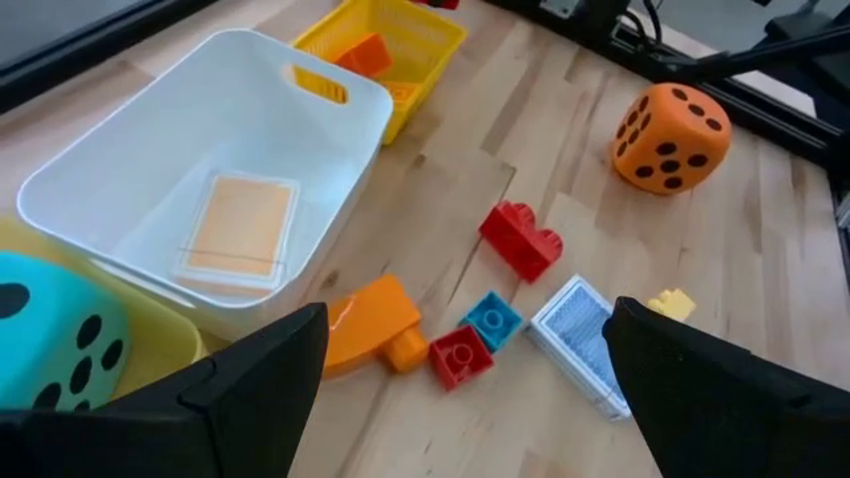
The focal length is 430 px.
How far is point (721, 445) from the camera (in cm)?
6.9
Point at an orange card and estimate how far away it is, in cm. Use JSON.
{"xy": [242, 227], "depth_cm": 29.1}
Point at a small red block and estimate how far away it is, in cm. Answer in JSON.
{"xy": [460, 357], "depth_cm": 29.0}
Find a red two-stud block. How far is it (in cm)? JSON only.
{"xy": [522, 239], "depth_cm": 33.5}
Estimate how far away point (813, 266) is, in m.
0.45
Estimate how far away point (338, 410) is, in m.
0.27
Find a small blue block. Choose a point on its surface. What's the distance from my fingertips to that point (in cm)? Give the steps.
Where the fingertips would meet: at (468, 318), depth ~ 11.0 cm
Small blue block: at (494, 320), depth ~ 30.4 cm
Forward = object depth - fingertip depth = 30.4 - 11.0 = 19.4 cm
Right of the fingertips ~ 3.6 cm
Down from the fingertips ~ 3.6 cm
Total distance = sqrt(forward**2 + right**2 + down**2) = sqrt(19.4**2 + 3.6**2 + 3.6**2) = 20.1 cm
